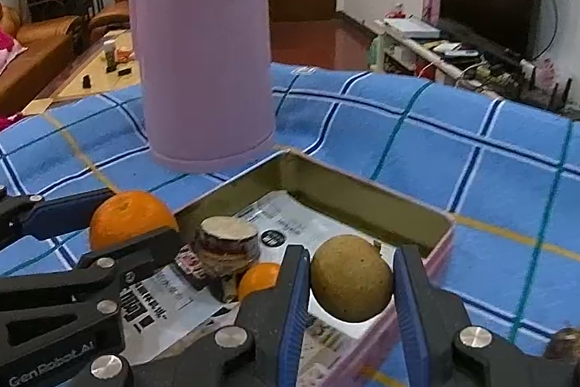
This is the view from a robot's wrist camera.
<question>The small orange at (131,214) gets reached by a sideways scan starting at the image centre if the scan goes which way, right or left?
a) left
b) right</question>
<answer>a) left</answer>
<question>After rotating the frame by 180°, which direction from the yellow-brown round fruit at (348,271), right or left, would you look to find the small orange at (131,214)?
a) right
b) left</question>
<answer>a) right</answer>
